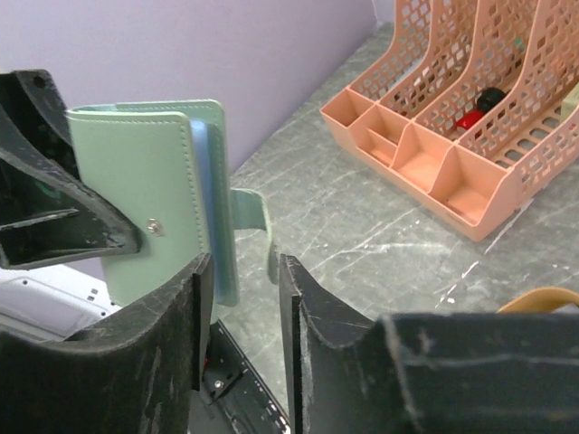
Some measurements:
> nearer the camera? point column 440, row 224 or point column 425, row 324
Point column 425, row 324, I think.
> Estimate the camera's range to point column 253, row 291.
657 mm from the camera.
> Please tell me the depth of point column 38, row 265 as seen from the camera.
194 mm.
> is point column 371, row 174 nearer to camera compared to point column 253, row 62
Yes
> Compute the depth of point column 461, row 38 in camera coordinates.
Somewhere near 660 mm.
